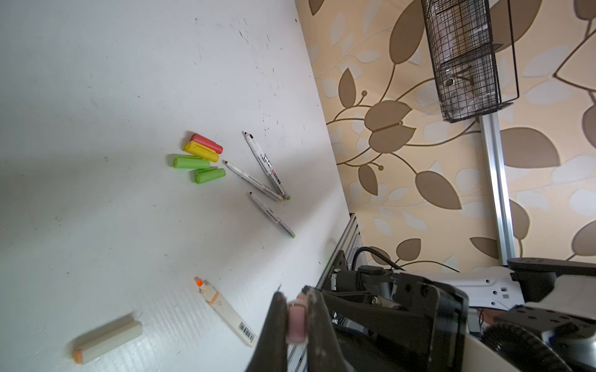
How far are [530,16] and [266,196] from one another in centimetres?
69.3

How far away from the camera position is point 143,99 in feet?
0.706

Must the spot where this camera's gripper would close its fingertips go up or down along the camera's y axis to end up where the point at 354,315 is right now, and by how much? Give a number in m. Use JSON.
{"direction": "down", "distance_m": 0.028}

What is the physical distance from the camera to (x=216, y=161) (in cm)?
27.1

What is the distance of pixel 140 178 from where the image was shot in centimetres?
20.1

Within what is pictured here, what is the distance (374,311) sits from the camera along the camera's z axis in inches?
5.30

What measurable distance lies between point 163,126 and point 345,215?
569mm

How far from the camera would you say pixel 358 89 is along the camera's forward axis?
0.665m

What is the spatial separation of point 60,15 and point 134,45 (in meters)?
0.052

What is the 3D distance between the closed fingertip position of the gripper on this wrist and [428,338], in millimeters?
96

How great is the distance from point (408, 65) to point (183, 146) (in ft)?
2.074

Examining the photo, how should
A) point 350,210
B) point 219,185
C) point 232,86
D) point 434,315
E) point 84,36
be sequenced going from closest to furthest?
point 434,315
point 84,36
point 219,185
point 232,86
point 350,210

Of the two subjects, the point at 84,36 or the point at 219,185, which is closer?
the point at 84,36

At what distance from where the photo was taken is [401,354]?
0.438 feet

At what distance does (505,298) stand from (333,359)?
46.8cm

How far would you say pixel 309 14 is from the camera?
670mm

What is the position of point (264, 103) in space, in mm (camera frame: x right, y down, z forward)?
(-64, -148, 397)

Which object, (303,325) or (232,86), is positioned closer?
(303,325)

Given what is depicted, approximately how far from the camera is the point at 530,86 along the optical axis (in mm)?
493

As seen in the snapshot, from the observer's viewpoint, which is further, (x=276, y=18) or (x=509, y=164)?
(x=509, y=164)

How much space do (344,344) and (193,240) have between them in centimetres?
18.5

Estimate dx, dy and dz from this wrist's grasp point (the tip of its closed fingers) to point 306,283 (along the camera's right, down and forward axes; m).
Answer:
(0.018, 0.133, 0.323)

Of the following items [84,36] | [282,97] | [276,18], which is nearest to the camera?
[84,36]

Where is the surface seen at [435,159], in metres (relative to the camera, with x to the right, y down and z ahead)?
(0.414, -0.074, 0.620)

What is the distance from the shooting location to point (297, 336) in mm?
77

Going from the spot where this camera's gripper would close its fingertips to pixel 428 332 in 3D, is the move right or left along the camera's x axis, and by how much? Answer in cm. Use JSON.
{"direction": "right", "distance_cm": 8.2}

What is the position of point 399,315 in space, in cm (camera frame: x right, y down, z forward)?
(6.5, 7.8, 13.3)
